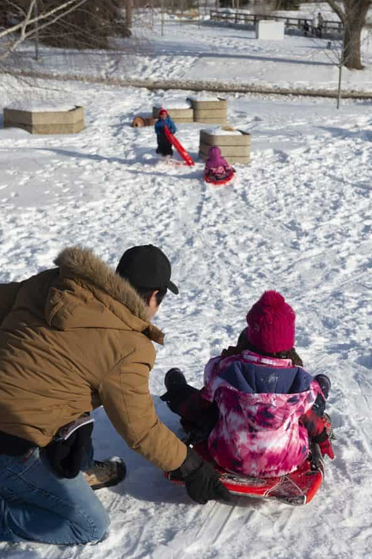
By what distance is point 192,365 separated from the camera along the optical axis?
4884mm

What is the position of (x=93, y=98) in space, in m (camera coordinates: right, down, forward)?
(-2.08, -4.07, 15.94)

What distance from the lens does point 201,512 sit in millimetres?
3168

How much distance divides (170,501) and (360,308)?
130 inches

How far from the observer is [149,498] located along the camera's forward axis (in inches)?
129

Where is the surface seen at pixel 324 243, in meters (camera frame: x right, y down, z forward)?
(1.53, -0.39, 7.83)

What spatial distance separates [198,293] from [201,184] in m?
3.72

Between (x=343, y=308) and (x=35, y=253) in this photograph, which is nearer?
(x=343, y=308)

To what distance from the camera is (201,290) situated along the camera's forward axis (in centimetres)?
666

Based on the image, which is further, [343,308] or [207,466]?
[343,308]

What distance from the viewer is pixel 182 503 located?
3245 millimetres

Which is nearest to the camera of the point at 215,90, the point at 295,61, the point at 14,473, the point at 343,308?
the point at 14,473

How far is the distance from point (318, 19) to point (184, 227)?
103 feet

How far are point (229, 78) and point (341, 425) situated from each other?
18257 mm

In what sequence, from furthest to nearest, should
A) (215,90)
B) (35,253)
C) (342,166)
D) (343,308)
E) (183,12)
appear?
(183,12)
(215,90)
(342,166)
(35,253)
(343,308)

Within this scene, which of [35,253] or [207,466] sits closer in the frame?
[207,466]

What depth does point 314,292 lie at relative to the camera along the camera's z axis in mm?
6558

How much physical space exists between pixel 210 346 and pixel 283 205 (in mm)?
4257

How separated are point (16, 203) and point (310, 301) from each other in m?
4.40

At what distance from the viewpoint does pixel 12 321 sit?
8.91ft

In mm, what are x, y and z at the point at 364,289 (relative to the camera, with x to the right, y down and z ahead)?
(1641, 87, 6525)

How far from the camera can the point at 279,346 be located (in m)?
3.02

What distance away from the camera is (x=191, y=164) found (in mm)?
10629
